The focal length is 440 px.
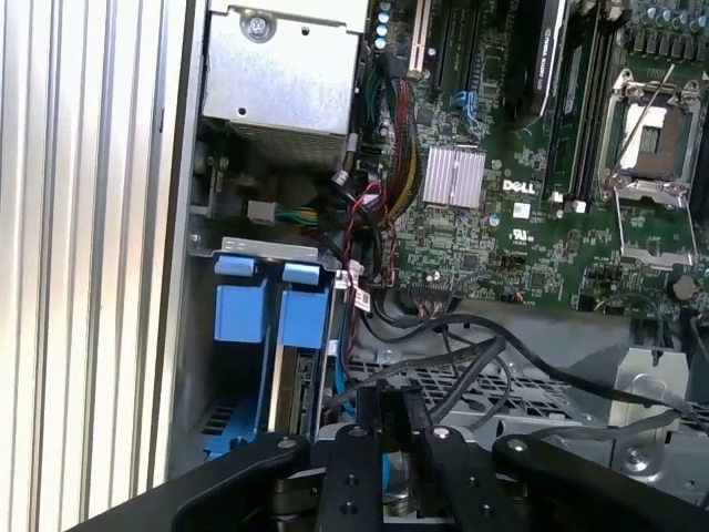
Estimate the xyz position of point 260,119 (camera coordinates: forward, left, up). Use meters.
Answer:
(0.187, 0.040, 0.065)

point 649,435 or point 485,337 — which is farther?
point 485,337

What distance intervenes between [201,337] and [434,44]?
26.4 centimetres

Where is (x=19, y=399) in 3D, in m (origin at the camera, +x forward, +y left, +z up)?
(0.346, 0.267, -0.102)

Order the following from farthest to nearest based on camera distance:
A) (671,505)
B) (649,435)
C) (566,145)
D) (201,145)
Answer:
1. (566,145)
2. (649,435)
3. (201,145)
4. (671,505)

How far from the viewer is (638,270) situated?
0.357m

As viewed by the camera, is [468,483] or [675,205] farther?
[675,205]

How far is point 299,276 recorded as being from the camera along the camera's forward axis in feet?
0.653

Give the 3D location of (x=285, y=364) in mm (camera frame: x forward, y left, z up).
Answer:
(212, 33, -44)

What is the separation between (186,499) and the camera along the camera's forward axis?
0.089 m

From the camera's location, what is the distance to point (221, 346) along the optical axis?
29.4cm

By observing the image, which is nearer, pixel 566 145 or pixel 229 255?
pixel 229 255

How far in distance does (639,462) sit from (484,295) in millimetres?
151

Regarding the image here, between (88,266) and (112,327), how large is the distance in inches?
2.03

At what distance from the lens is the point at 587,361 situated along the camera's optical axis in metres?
0.308

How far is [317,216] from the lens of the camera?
0.921 feet

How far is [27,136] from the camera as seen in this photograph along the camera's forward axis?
12.96 inches

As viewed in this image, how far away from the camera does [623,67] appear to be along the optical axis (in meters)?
0.337

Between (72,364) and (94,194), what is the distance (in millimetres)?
136

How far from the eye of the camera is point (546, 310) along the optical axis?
368 mm

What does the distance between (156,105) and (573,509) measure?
0.363 metres

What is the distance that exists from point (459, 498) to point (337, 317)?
0.633ft

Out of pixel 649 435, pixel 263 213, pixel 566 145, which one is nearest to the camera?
pixel 263 213
